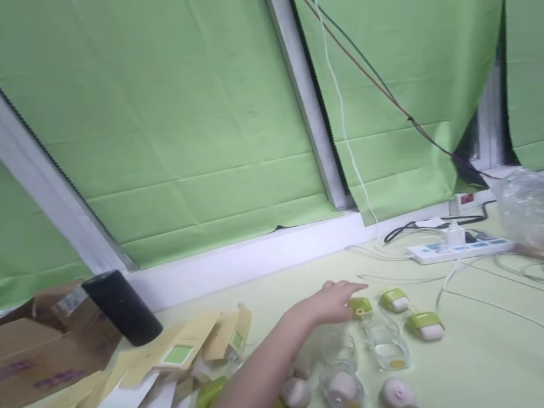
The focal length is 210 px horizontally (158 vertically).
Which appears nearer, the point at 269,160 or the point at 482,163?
the point at 269,160

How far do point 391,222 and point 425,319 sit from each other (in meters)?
0.450

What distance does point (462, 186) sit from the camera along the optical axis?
0.700 meters

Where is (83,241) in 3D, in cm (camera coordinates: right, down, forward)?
(-51.5, 13.9, 60.3)

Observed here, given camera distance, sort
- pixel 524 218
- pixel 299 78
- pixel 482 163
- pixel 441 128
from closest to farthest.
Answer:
pixel 524 218 < pixel 299 78 < pixel 441 128 < pixel 482 163

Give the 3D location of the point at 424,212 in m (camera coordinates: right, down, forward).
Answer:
(0.563, 0.041, 0.727)

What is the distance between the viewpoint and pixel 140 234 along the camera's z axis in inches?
26.02

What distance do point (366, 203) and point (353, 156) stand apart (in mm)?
205

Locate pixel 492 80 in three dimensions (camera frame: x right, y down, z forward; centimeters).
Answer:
(80.5, -59.7, 73.1)

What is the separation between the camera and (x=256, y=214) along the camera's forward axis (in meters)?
0.702

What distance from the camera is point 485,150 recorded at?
32.42 inches

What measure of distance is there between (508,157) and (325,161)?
33.72 inches

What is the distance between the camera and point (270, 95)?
640 millimetres

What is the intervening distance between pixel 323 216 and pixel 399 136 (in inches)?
16.80

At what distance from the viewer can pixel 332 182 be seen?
705 mm

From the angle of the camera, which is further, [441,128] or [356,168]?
[441,128]

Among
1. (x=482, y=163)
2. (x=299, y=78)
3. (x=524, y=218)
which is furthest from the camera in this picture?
(x=482, y=163)

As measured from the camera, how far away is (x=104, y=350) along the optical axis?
45.8cm

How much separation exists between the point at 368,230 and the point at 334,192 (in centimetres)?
20.9

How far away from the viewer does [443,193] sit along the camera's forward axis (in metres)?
0.711

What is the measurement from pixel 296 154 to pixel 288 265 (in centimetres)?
48.9

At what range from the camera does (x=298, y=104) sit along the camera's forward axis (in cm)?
66.5

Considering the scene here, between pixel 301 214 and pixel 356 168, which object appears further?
pixel 301 214
